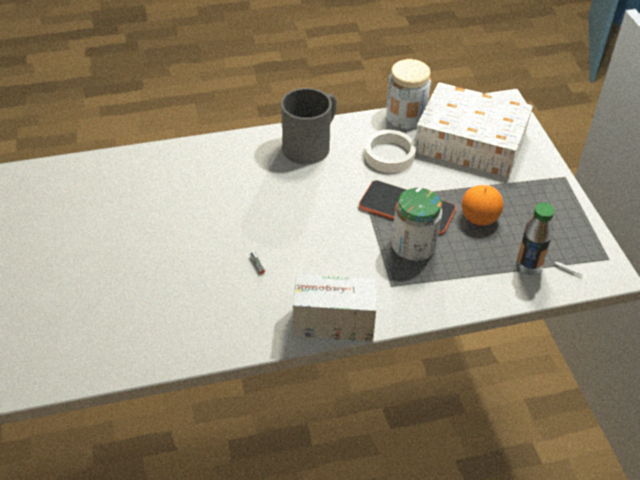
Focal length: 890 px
<question>Of the jar at pixel [407, 93] and the bottle at pixel [536, 240], which one is farther from the camera?
(a) the bottle
(b) the jar</question>
<answer>(b)</answer>
<question>For this image, determine the depth of the mug at pixel [307, 132].
(a) 5.2 ft
(b) 10.3 ft</question>
<answer>(a)</answer>
<question>camera to pixel [451, 91] distance pls
(a) 5.5 ft
(b) 1.8 ft
(c) 3.1 ft
(d) 9.8 ft</question>
<answer>(a)</answer>
<question>Tell me how far it is between the bottle at pixel [536, 240] and pixel [483, 210].
(a) 0.3 ft
(b) 0.4 ft</question>
<answer>(b)</answer>
<question>Say the depth of pixel [483, 210].
(a) 4.9 ft
(b) 2.7 ft</question>
<answer>(a)</answer>
<question>Checking: how far is pixel [531, 91] from my camera right now?
(a) 17.9 ft
(b) 10.0 ft</question>
<answer>(b)</answer>
<question>The jar at pixel [407, 93] and the mug at pixel [307, 132]: distance?
(a) 0.4 ft
(b) 0.3 ft
(c) 0.7 ft
(d) 0.2 ft</question>
<answer>(c)</answer>
<question>How far back from the lens is pixel [31, 131]?
(a) 9.4 ft
(b) 5.8 ft</question>
<answer>(a)</answer>
